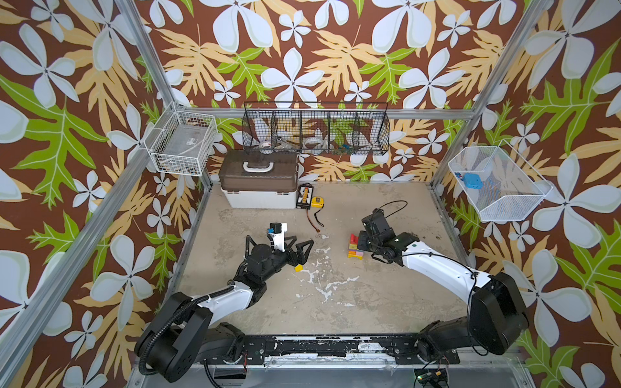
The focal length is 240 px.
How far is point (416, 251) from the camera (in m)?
0.57
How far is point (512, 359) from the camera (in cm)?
73.1
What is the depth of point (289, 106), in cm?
94.4
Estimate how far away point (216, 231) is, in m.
1.06
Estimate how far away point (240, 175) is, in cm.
113.5
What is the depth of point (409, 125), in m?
1.01
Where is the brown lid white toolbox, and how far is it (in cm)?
(253, 179), 97.3 cm
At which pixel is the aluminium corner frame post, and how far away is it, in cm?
(491, 95), 87.5 cm
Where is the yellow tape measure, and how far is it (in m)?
(317, 201), 1.127 m
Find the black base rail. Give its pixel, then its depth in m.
(311, 350), 0.764 m
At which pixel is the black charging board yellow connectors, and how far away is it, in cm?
(305, 191), 117.3 cm
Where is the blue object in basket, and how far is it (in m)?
(472, 180), 0.871 m
